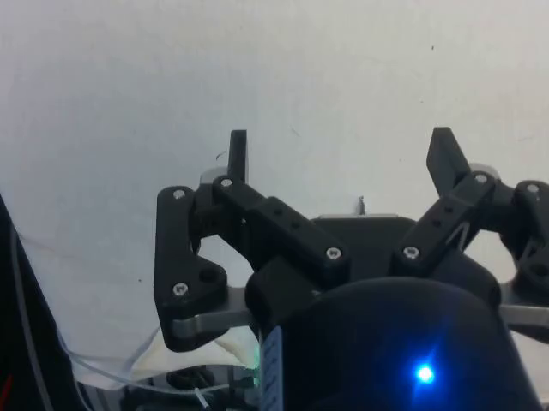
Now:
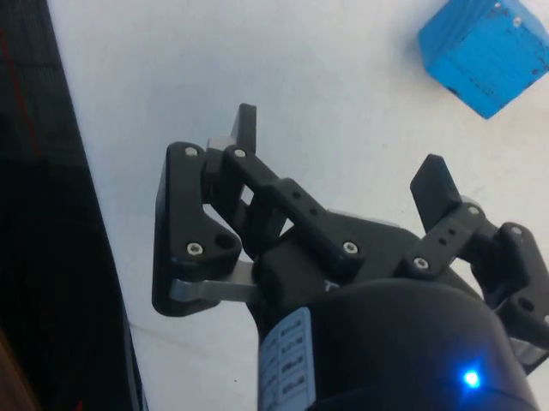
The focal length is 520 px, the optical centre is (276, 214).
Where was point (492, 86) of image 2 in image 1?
out of view
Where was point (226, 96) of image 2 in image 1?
out of view
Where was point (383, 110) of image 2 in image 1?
out of view
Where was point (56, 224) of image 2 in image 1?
out of view
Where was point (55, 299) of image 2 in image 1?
out of view
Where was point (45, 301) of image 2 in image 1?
out of view
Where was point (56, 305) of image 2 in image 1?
out of view
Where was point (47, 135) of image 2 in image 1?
out of view
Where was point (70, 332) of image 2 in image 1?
out of view
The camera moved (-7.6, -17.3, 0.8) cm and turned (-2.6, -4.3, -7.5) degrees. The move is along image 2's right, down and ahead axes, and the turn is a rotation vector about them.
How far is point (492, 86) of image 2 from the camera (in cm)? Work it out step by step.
In image 1: out of view, so can't triangulate
Depth by eye ≈ 28.2 cm
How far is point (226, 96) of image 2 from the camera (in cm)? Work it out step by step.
In image 1: out of view, so can't triangulate
Depth by eye ≈ 36.7 cm
